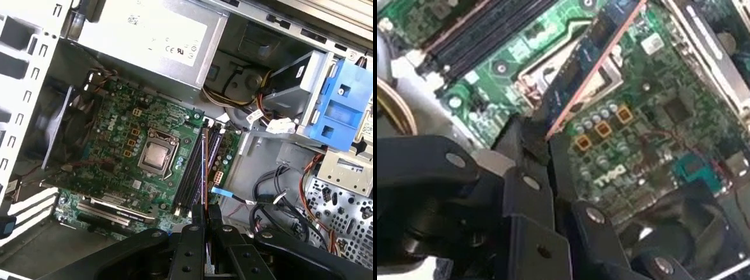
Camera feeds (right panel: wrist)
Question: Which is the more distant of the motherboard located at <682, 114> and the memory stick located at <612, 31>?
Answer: motherboard

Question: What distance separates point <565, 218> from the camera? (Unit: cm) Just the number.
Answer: 12.4

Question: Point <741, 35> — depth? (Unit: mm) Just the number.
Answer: 363

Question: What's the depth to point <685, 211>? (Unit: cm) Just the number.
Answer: 33.9

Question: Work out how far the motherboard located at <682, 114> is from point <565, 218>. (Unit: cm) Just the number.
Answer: 28.1

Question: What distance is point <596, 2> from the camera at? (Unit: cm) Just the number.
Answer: 35.0

